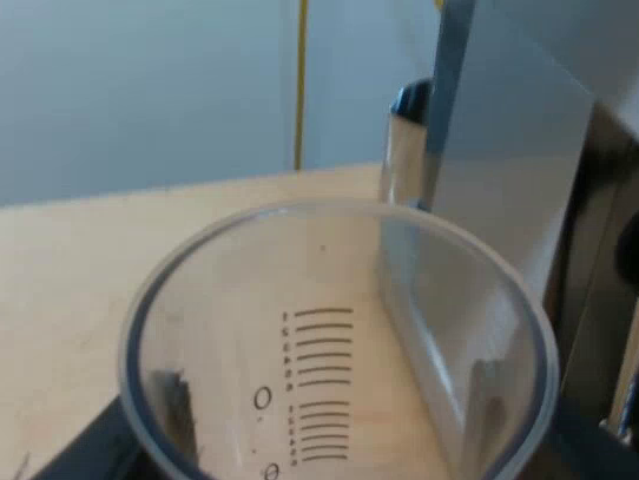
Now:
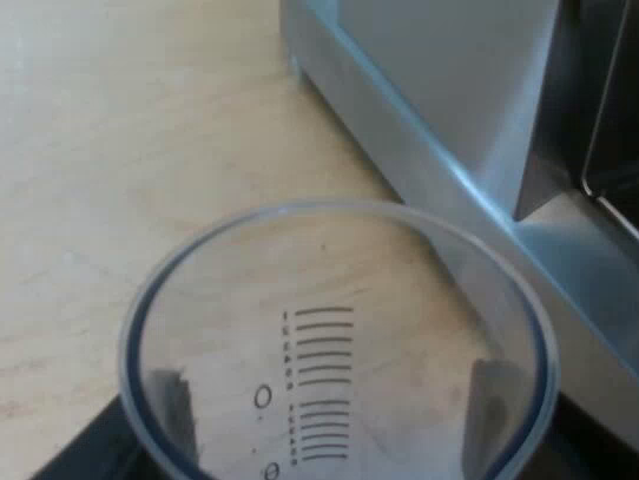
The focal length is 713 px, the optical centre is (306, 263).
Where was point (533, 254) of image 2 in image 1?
out of view
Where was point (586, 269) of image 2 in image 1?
out of view
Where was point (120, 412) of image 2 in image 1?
on the gripper
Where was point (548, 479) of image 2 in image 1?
on the gripper
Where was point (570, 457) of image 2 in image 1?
on the gripper
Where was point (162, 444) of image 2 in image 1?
on the gripper
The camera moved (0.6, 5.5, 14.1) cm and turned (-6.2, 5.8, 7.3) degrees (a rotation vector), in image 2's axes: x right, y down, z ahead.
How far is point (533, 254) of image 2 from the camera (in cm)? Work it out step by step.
Same point in image 1: out of view, so can't triangulate
Depth ~ 18.4 cm
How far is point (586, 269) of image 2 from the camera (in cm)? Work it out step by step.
Same point in image 1: out of view, so can't triangulate
Depth ~ 17.7 cm
